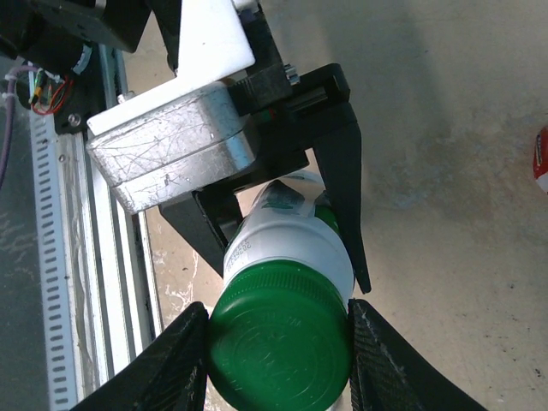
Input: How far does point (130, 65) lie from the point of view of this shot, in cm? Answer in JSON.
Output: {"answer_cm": 40.1}
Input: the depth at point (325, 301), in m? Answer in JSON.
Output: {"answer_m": 0.088}
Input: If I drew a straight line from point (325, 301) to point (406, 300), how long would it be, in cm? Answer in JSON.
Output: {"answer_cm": 21.8}
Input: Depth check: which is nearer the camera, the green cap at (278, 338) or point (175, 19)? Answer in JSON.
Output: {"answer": "green cap at (278, 338)"}
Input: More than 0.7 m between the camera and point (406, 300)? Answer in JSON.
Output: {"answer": false}
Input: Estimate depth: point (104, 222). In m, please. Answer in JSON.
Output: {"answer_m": 0.380}
